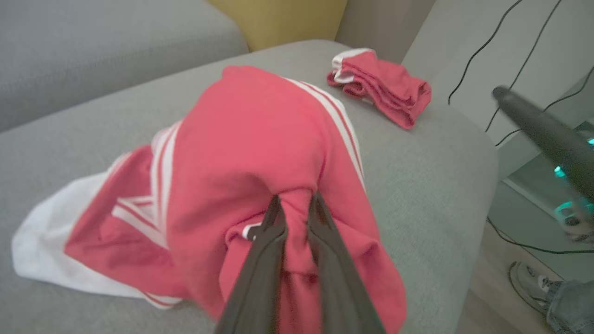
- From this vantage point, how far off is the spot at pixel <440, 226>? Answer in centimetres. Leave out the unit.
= 28.7
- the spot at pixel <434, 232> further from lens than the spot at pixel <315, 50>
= No.
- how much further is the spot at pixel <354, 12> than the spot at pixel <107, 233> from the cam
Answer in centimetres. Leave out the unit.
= 54.8
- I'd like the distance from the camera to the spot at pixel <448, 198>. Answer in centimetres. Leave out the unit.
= 32.0
